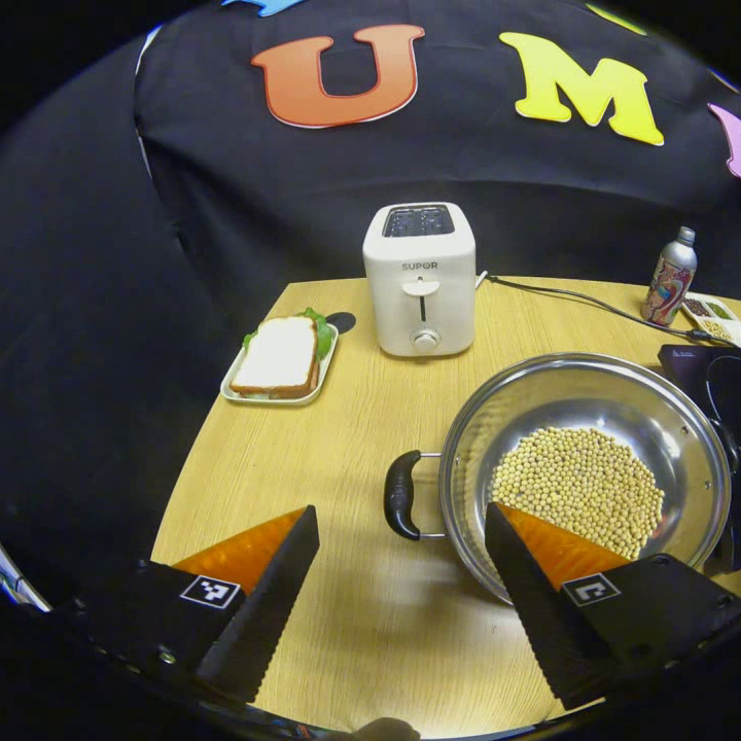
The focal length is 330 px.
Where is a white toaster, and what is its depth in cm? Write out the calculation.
Location: (421, 238)
Endpoints: (367, 279), (474, 279)
Size in pixels = 474 - 367 = 107 px
Real size ≈ 10.9 cm
Depth = focal length · real size / size in pixels = 330 · 10.9 / 107 = 33.6 cm
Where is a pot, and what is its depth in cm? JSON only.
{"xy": [567, 389], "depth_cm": 28.9}
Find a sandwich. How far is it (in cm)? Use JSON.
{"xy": [288, 346], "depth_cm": 38.1}
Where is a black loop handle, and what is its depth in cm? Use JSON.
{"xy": [397, 492], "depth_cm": 21.2}
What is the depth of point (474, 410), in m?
0.253
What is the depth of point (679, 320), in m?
0.416
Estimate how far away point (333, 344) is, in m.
0.413
